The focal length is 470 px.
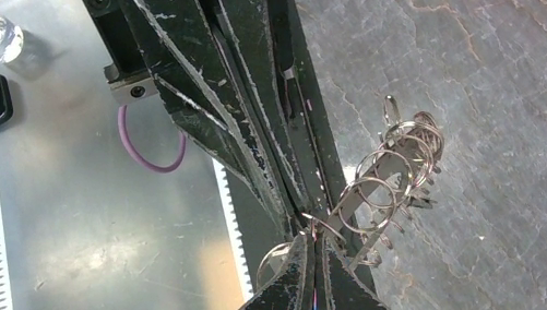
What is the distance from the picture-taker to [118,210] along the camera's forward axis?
63.9cm

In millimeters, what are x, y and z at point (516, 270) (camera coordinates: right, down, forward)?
(251, 118, 454)

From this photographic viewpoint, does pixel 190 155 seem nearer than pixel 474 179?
No

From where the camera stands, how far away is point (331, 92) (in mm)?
571

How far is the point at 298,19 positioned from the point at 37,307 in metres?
0.516

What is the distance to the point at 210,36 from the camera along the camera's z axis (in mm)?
149

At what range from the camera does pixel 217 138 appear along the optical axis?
188 millimetres

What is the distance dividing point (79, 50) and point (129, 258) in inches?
12.42

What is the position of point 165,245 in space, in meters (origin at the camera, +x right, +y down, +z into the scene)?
(-0.135, 0.115, 0.603)

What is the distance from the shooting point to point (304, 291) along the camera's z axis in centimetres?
9.5

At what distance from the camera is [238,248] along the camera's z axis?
56.7cm

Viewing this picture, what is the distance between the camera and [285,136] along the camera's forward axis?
15.4 cm

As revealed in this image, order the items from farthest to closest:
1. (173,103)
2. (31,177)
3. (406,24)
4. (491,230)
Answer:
(31,177) → (406,24) → (491,230) → (173,103)

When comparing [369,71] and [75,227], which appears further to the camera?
[75,227]

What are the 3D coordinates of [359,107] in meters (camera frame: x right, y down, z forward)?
(0.103, -0.056, 0.554)

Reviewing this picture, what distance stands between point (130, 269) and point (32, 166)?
226 millimetres

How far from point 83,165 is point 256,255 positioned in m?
0.287

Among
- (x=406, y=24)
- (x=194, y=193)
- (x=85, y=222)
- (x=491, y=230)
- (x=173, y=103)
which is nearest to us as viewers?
(x=173, y=103)

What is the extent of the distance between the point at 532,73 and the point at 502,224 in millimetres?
168

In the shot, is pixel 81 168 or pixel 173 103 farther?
pixel 81 168

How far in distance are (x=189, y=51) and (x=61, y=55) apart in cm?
65.7

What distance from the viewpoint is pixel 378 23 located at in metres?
0.568

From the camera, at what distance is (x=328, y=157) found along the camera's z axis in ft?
1.825
